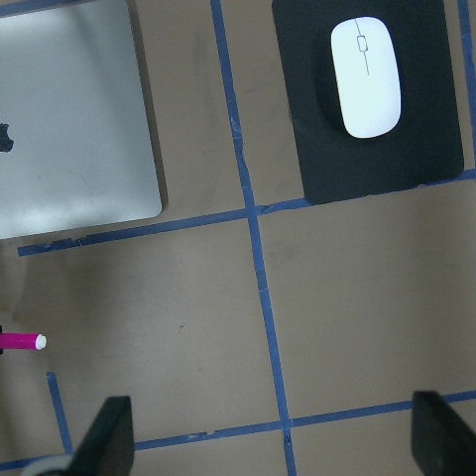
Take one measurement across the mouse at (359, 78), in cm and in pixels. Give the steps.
Physical size ≈ 5.9 cm
Opposite edges: (336, 82), (397, 72)
Size in the image = √((397 − 336)² + (82 − 72)²) = 62 px
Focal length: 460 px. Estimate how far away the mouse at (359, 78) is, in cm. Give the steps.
Depth = focal length × physical size ÷ size in the image = 460 × 5.9 ÷ 62 = 43.8 cm
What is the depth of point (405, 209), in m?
0.473
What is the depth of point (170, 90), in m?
0.453
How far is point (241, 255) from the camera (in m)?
0.480
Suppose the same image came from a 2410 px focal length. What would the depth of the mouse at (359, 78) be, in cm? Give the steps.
Depth = focal length × physical size ÷ size in the image = 2410 × 5.9 ÷ 62 = 229.3 cm
